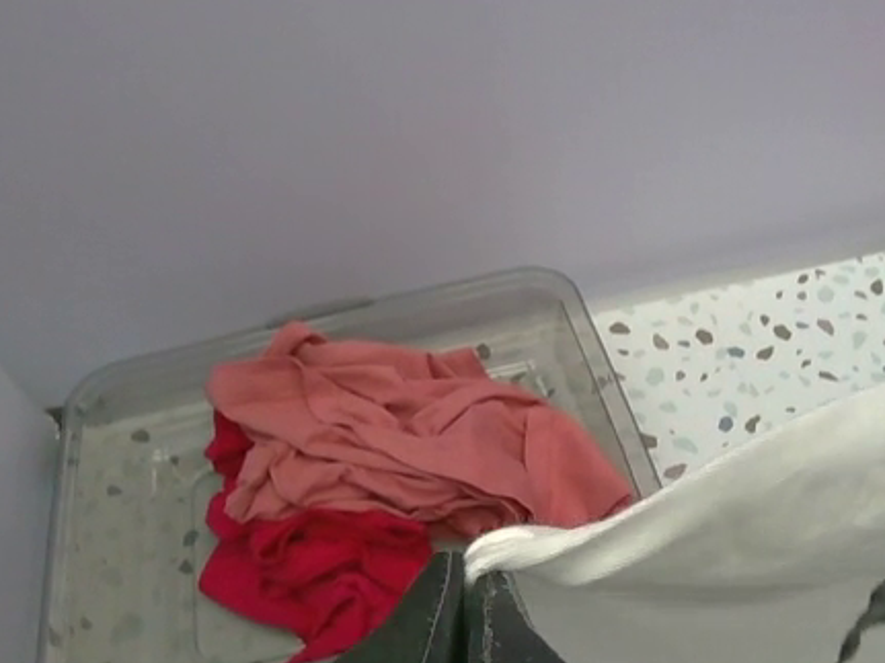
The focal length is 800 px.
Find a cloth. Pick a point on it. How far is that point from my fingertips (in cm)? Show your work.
Where the fingertips would meet: pixel (469, 570), depth ≈ 14.8 cm
Cloth: pixel (358, 425), depth ≈ 60.8 cm
Ahead = object depth - fingertip depth = 60.8 - 14.8 = 46.0 cm
Right of the fingertips ≈ -11.0 cm
Down from the fingertips ≈ -3.3 cm
Total distance = √(ahead² + right² + down²) = √(46.0² + (-11.0)² + (-3.3)²) = 47.4 cm
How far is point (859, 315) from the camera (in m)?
0.73
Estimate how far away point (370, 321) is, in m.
0.67
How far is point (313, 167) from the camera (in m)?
0.60
